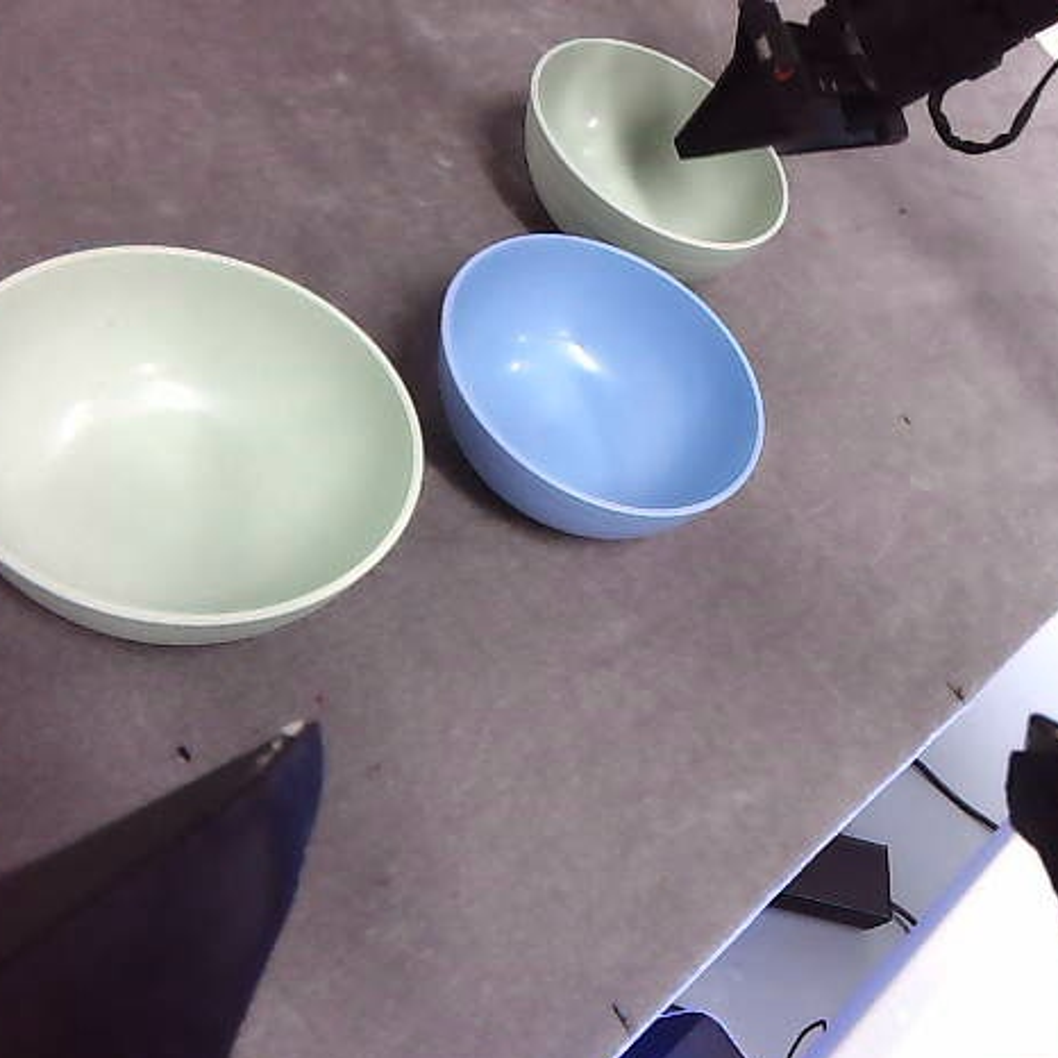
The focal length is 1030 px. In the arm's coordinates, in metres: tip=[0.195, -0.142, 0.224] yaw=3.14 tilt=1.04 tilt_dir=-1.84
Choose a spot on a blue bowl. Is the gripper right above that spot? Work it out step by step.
Blue bowl: pixel (598, 391)
Where the gripper would land: (368, 1055)
Error right in the image: about 0.054 m
Error up in the image: about 0.269 m
Image right, in the arm's axes = (cos(yaw), sin(yaw)) = (cos(3.14), sin(3.14)) = (-1.000, 0.002)
Image up, in the arm's axes = (-sin(yaw), cos(yaw)) = (-0.002, -1.000)
Move = error right * image right + error up * image up = 0.054 * (-1.000, 0.002) + 0.269 * (-0.002, -1.000) = (-0.055, -0.269) m
Goal = tip + move = (0.195, -0.142) + (-0.055, -0.269) = (0.140, -0.411) m
Distance to move = sqrt((-0.055)^2 + (-0.269)^2) = 0.275 m
Lined up (within 0.02 m)? 0.275 >= 0.02, so no
